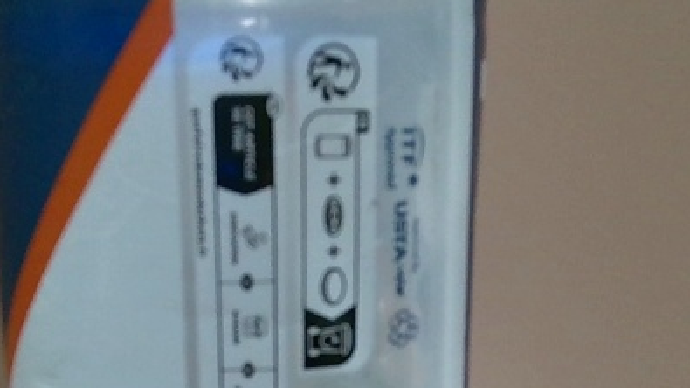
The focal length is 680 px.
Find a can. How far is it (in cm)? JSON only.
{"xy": [233, 48], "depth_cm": 8.0}
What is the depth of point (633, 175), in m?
0.241
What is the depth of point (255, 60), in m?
0.080
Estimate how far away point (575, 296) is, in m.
0.243
